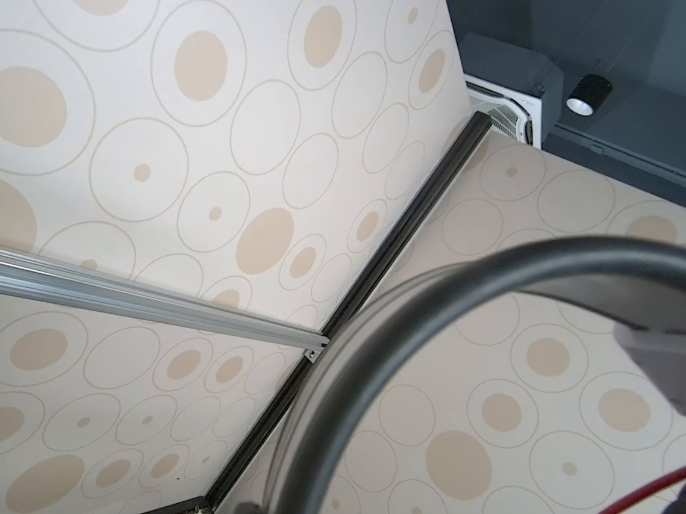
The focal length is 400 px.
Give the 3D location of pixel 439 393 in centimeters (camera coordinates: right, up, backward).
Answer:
(16.8, -23.6, -76.2)

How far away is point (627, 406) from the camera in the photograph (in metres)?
0.664

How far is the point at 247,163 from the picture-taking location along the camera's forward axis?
1.601 feet

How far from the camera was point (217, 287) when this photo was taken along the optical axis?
55.6 cm

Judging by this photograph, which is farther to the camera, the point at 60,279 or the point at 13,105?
the point at 60,279

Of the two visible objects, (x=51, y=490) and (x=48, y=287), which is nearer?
(x=48, y=287)

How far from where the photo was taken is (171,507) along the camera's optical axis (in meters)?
0.752

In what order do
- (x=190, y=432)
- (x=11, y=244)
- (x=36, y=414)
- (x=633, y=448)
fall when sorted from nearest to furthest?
1. (x=11, y=244)
2. (x=36, y=414)
3. (x=633, y=448)
4. (x=190, y=432)

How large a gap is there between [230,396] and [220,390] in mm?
41

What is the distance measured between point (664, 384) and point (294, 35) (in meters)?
0.440

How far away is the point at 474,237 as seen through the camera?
81.6 cm

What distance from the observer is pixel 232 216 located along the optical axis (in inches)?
20.19

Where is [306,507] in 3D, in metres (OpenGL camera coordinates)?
(-0.006, -0.039, -0.064)

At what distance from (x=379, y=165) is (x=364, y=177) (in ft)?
0.120

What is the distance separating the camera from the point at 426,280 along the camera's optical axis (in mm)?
80

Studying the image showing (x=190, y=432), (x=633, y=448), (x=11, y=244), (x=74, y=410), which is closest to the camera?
(x=11, y=244)

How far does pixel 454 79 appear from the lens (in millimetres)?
736

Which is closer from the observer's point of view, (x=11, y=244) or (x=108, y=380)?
(x=11, y=244)

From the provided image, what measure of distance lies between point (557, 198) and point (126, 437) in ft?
2.656

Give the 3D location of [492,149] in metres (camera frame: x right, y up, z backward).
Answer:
(0.271, 0.185, -0.848)

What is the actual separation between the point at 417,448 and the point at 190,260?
20.75 inches

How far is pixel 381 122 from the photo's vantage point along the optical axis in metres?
0.648

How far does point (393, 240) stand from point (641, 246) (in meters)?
0.766
